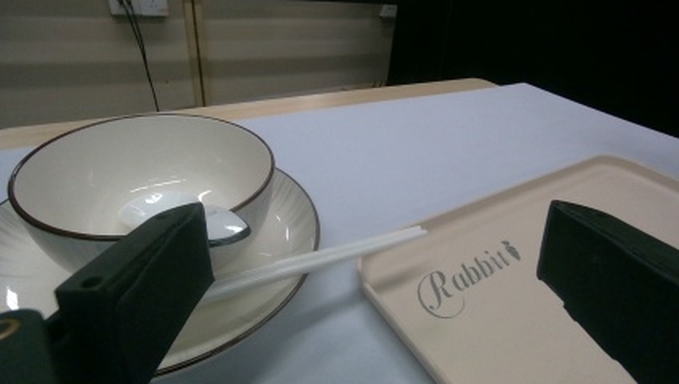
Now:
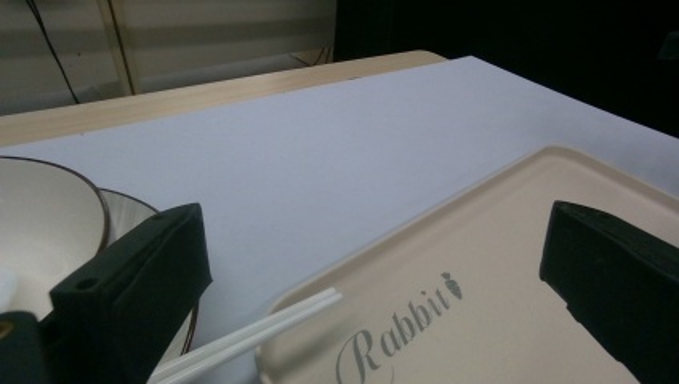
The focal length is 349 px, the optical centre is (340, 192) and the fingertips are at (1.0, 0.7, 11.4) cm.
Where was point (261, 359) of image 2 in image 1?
[362, 274]
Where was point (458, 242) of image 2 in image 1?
[516, 220]
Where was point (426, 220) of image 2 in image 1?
[487, 200]
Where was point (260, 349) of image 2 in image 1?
[360, 265]
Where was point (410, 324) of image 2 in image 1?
[476, 271]
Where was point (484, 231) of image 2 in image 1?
[539, 215]
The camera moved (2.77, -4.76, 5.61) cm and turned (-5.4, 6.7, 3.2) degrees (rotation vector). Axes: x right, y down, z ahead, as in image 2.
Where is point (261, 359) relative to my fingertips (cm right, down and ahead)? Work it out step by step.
In image 1: (362, 274)
Lens distortion: small
Corrected for the turn = (362, 274) rotated by (5.4, -6.7, -3.2) degrees = (325, 240)
Disparity in y = 240 - 359 = -119 px
Pixels from centre = 240 - 192 = 48 px
Depth = (focal length * move down - pixels from centre * move ahead) / disparity = (349 * (-4.76) - 48 * 5.61) / (-119) = (-1661.24 - 269.28) / (-119) = -1930.52 / (-119) = 16.2 cm
Right of the camera = (x - centre x) * depth / focal length = (261 - 340) * 16.2 / 349 = -3.7 cm
Down from the camera = (y - centre y) * depth / focal length = (359 - 192) * 16.2 / 349 = 7.8 cm
Offset = (right, down, depth) - fingertips = (-3.7, 7.8, 16.2) - (1.0, 0.7, 11.4) = (-4.7, 7.1, 4.8) cm
Between the fingers? no
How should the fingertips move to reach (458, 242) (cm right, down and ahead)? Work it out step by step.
In image 1: (516, 220)
Lens distortion: small
Corrected for the turn = (516, 220) rotated by (5.4, -6.7, -3.2) degrees = (467, 178)
Disparity in y = 178 - 242 = -64 px
Pixels from centre = 178 - 192 = -14 px
Depth = (focal length * move down - pixels from centre * move ahead) / disparity = (349 * (-4.76) - (-14) * 5.61) / (-64) = (-1661.24 - (-78.54)) / (-64) = -1582.7 / (-64) = 24.7 cm
Right of the camera = (x - centre x) * depth / focal length = (458 - 340) * 24.7 / 349 = 8.4 cm
Down from the camera = (y - centre y) * depth / focal length = (242 - 192) * 24.7 / 349 = 3.5 cm
Offset = (right, down, depth) - fingertips = (8.4, 3.5, 24.7) - (1.0, 0.7, 11.4) = (7.4, 2.8, 13.3) cm
Between the fingers? no
